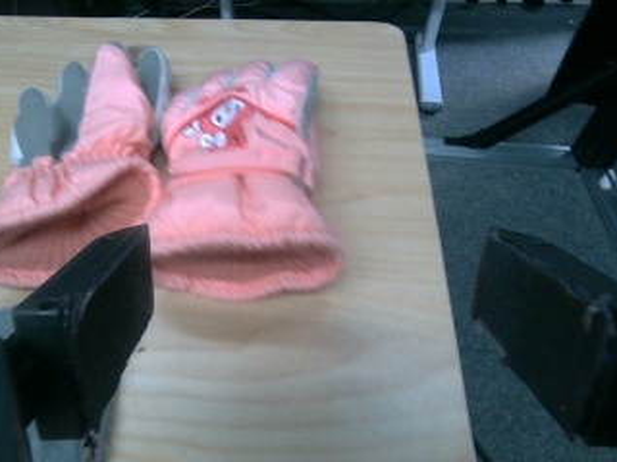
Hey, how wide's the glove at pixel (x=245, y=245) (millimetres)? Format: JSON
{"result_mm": 78}
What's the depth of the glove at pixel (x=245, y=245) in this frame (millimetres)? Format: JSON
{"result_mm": 177}
